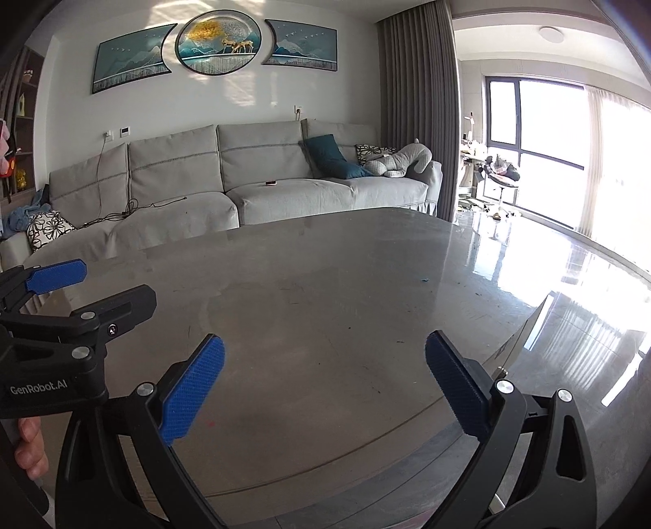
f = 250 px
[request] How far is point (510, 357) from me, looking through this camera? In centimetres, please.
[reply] 39.0 cm
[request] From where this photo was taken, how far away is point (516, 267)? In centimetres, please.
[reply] 47.3 cm
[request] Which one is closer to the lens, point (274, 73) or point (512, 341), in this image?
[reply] Point (512, 341)
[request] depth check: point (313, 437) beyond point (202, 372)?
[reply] Yes
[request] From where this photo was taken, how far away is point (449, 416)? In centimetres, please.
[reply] 19.9 cm
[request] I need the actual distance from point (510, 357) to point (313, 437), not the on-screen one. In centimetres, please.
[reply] 44.7 cm
